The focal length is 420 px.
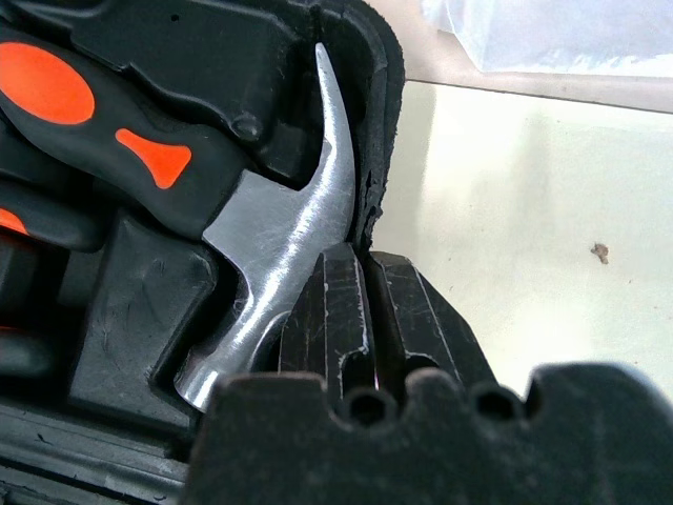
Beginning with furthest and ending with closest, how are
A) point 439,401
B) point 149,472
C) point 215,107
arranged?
point 215,107
point 149,472
point 439,401

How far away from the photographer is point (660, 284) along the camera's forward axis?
0.472 feet

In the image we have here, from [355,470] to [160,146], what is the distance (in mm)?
101

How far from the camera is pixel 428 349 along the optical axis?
0.215ft

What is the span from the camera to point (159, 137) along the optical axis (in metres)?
0.12

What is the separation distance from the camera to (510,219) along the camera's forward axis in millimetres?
153

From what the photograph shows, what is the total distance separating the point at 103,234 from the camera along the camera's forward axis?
121mm

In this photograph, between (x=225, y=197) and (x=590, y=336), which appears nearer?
(x=225, y=197)

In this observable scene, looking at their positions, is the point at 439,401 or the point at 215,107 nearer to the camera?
the point at 439,401

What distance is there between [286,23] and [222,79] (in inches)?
1.14

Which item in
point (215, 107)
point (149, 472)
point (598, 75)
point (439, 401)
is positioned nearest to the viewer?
point (439, 401)

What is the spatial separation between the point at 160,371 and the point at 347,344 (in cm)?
6.8

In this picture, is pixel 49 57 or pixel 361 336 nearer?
pixel 361 336

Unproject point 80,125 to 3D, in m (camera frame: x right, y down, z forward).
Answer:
(-0.069, -0.035, 0.113)

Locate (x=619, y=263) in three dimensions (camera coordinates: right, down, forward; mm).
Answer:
(104, 4, 147)

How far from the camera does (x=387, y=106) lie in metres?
0.12

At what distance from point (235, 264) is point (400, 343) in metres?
0.06

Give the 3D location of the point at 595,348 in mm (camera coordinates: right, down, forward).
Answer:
(92, 34, 142)

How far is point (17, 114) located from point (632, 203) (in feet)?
0.65

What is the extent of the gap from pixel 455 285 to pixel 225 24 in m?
0.12

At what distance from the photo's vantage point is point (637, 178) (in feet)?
0.49

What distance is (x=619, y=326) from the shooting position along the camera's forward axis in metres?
0.14

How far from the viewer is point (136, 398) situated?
109mm
